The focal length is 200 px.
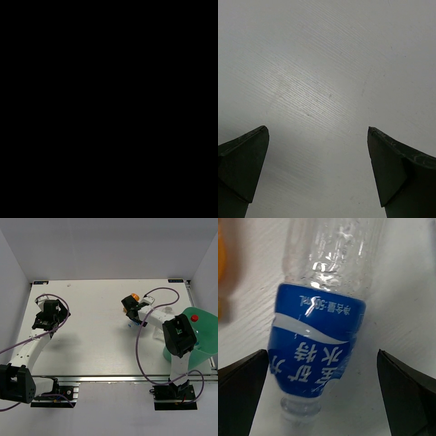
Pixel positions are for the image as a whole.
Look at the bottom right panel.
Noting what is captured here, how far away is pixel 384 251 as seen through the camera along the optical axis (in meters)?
0.17

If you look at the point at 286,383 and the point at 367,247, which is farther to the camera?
the point at 367,247

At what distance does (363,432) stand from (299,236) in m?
0.19

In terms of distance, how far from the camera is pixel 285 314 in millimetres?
122

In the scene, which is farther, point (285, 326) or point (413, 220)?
point (413, 220)

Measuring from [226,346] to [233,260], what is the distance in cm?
7.9

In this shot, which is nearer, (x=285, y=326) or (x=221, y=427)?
(x=221, y=427)

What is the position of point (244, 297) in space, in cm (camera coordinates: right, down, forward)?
(-7.5, -2.6, 18.5)

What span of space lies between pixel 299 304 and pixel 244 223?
11.2cm

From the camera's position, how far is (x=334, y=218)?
174 millimetres

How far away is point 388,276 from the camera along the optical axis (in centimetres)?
17.6

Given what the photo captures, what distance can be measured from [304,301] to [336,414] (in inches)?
4.95

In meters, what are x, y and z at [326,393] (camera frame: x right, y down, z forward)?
(0.000, 0.063, 0.191)

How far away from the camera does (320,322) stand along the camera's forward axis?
11.7 cm

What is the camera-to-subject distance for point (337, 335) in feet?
0.40

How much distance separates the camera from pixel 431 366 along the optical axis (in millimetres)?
182

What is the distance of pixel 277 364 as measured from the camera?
0.13 meters
